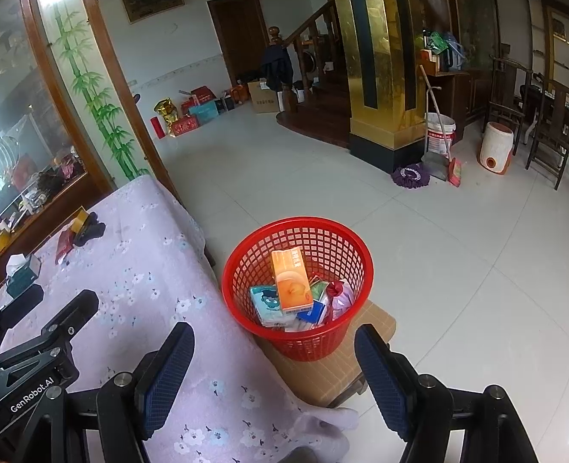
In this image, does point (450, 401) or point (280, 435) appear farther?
point (280, 435)

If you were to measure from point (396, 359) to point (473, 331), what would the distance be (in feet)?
3.999

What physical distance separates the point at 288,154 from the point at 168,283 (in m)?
2.140

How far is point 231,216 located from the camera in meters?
1.826

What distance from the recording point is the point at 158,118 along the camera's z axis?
372.6cm

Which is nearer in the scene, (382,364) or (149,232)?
(382,364)

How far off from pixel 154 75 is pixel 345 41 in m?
3.426

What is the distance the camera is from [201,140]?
3242mm

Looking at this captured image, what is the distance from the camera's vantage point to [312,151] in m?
2.340

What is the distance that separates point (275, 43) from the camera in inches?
94.99

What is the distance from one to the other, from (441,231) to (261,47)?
4.548 m

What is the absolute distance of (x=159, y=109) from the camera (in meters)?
3.616

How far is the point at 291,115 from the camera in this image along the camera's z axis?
9.632ft

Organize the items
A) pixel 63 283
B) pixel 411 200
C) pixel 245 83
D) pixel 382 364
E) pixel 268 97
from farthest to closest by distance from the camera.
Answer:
pixel 245 83
pixel 268 97
pixel 411 200
pixel 63 283
pixel 382 364

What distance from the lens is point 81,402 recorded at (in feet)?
0.182

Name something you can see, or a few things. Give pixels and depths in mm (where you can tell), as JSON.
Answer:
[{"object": "orange box", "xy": [289, 282], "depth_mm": 383}, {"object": "low wooden stool", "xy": [334, 367], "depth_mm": 401}, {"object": "red mesh basket", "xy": [236, 286]}, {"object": "teal packet", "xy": [266, 303], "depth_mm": 383}]

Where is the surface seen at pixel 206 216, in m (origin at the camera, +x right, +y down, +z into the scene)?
(-0.575, -0.117, 1.897)

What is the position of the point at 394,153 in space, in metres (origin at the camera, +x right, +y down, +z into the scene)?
(0.797, -0.575, 1.742)
